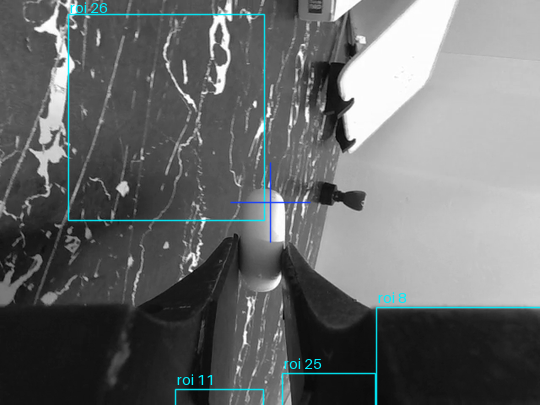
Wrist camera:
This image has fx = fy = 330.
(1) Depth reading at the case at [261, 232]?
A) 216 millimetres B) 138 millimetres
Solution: B)
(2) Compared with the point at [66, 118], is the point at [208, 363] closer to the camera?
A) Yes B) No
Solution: A)
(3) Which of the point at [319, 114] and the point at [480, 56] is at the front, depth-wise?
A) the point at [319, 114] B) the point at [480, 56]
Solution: A)
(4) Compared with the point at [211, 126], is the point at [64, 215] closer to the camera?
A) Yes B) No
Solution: A)
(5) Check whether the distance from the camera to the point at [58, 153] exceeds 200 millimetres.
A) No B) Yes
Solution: A)
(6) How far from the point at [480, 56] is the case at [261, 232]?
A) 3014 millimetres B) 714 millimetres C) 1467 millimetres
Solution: B)
